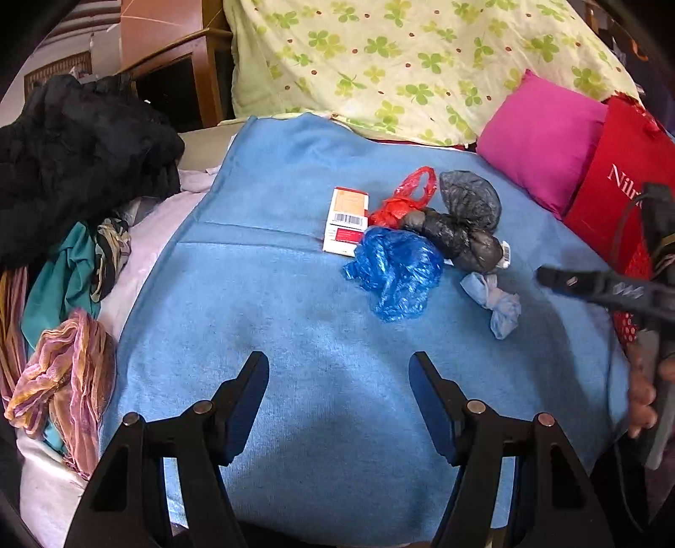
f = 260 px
What depth does the camera see the point at column 362, row 85 at? Roughly is fine. Spell it out.
Sixty-seven centimetres.
Camera distance of the point at column 447, row 404? Roughly is fine. Spell it out.
Eight centimetres.
Report the depth value at the point at column 431, row 262. Roughly is fine. Spell it out.
Twenty-three centimetres.
whats closer to the camera the point at column 169, row 179 or the point at column 271, row 231
The point at column 271, row 231.
